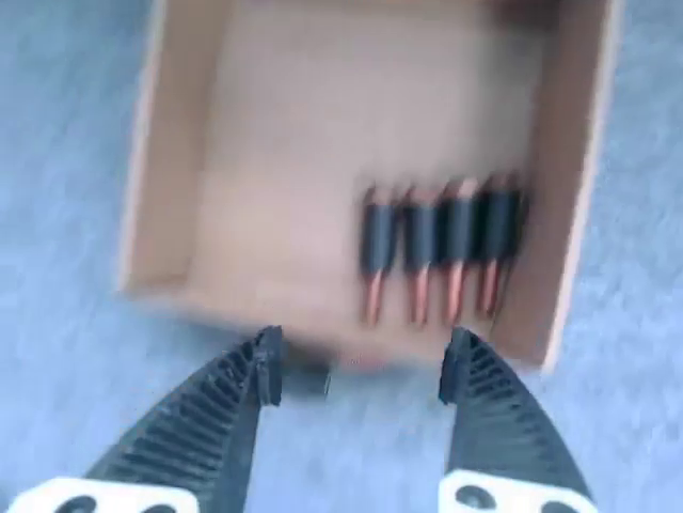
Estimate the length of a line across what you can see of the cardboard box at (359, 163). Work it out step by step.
True span ≈ 18.5 cm
Endpoints: (135, 139), (590, 188)
Span in pixels = √((590 − 135)² + (188 − 139)²) = 458 px
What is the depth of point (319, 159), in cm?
25.3
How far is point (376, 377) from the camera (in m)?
0.271
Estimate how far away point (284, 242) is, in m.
0.256
